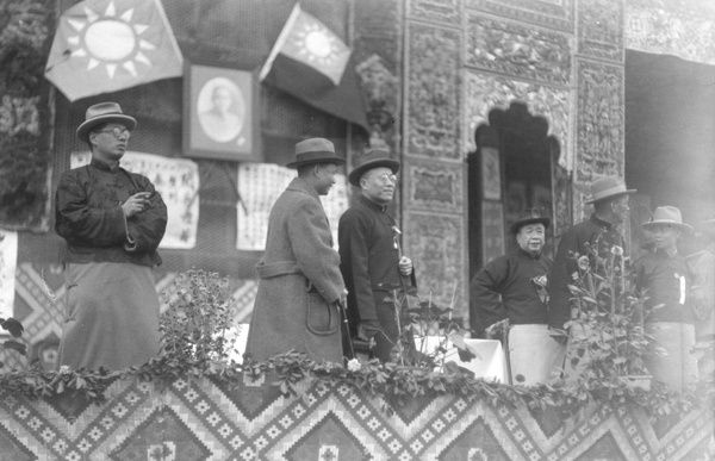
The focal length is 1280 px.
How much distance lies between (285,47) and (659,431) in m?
4.38

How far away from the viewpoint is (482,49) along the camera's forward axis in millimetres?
10211

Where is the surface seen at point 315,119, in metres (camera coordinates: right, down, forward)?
(-0.31, -0.82, 9.49)

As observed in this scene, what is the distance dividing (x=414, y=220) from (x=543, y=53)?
6.32 ft

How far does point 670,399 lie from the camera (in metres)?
6.06

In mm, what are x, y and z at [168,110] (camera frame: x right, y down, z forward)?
(-1322, -842, 8961)

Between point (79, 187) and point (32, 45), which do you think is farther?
point (32, 45)

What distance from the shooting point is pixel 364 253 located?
22.4 feet

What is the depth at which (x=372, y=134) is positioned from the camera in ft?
31.6

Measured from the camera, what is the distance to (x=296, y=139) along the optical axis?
942cm

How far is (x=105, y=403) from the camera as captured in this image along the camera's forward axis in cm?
509

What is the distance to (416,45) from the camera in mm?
9859

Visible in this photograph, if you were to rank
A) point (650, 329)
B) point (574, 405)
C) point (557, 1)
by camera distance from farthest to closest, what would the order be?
1. point (557, 1)
2. point (650, 329)
3. point (574, 405)

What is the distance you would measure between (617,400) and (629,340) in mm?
380

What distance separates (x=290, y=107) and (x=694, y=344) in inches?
137

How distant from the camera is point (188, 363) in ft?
17.1

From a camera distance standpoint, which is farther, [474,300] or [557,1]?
[557,1]

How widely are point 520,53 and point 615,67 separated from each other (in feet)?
3.37

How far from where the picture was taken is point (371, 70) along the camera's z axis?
9594 mm

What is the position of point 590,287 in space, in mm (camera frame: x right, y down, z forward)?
(1173, 288, 6445)

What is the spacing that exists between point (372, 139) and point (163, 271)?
189 centimetres

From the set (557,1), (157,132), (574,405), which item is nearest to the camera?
(574,405)

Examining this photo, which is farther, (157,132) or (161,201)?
(157,132)
